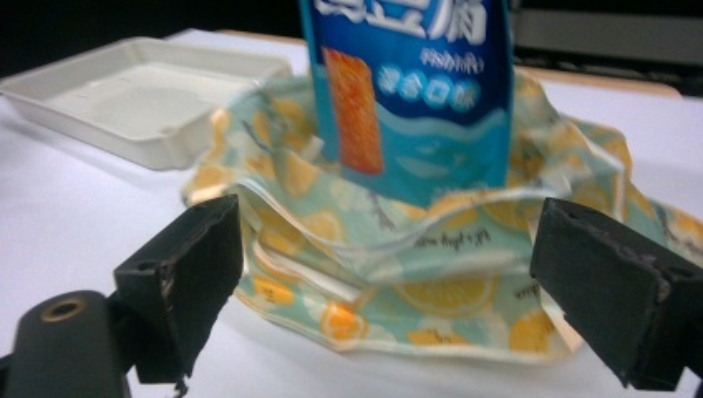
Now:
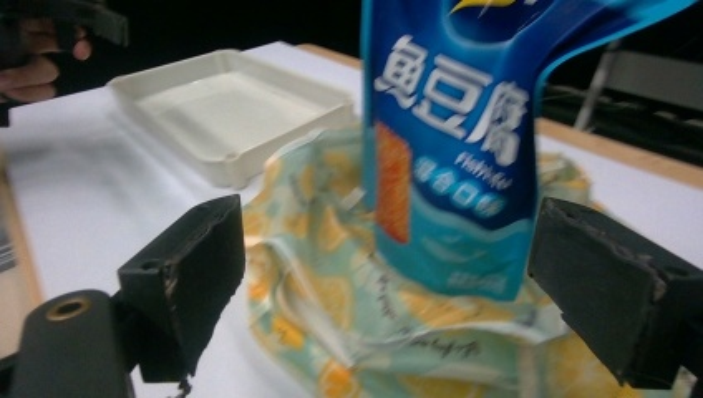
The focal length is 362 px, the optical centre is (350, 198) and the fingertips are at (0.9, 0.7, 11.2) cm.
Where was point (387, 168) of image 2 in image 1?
[347, 96]
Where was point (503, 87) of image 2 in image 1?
out of view
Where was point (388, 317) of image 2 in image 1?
[388, 228]
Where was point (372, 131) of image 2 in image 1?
[322, 68]
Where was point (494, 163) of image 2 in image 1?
[467, 45]
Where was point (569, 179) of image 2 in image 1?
[522, 89]
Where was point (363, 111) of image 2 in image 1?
[309, 48]
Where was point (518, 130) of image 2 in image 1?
[484, 1]
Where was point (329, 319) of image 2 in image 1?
[323, 239]
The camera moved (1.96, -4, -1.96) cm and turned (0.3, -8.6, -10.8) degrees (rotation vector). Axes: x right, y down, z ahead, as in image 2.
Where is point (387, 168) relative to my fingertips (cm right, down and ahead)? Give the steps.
Same point in image 1: (347, 96)
Lens distortion: small
Corrected for the turn = (347, 96) rotated by (-0.3, 8.6, 10.8) degrees = (421, 103)
Shift in y = 103 - 168 = -65 px
Pixels from centre = 103 - 198 = -95 px
Depth = (focal length * move down - pixels from centre * move ahead) / shift = (362 * (-4) - (-95) * (-1.96)) / (-65) = (-1448 - 186.2) / (-65) = -1634.2 / (-65) = 25.1 cm
Right of the camera = (x - centre x) * depth / focal length = (387 - 350) * 25.1 / 362 = 2.6 cm
Down from the camera = (y - centre y) * depth / focal length = (168 - 198) * 25.1 / 362 = -2.1 cm
From the fingertips = (right, down, depth) - fingertips = (2.6, -2.1, 25.1) - (0.9, 0.7, 11.2) = (1.7, -2.8, 13.9) cm
Between the fingers? no
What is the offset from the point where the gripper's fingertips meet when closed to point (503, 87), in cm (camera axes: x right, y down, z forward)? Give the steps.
Same point in image 1: out of view, so can't triangulate
Depth: about 17.8 cm
Right of the camera = (x - centre x) * depth / focal length = (503 - 350) * 17.8 / 362 = 7.5 cm
Down from the camera = (y - centre y) * depth / focal length = (87 - 198) * 17.8 / 362 = -5.5 cm
From the fingertips = (right, down, depth) - fingertips = (7.5, -5.5, 17.8) - (0.9, 0.7, 11.2) = (6.6, -6.2, 6.6) cm
Between the fingers? no
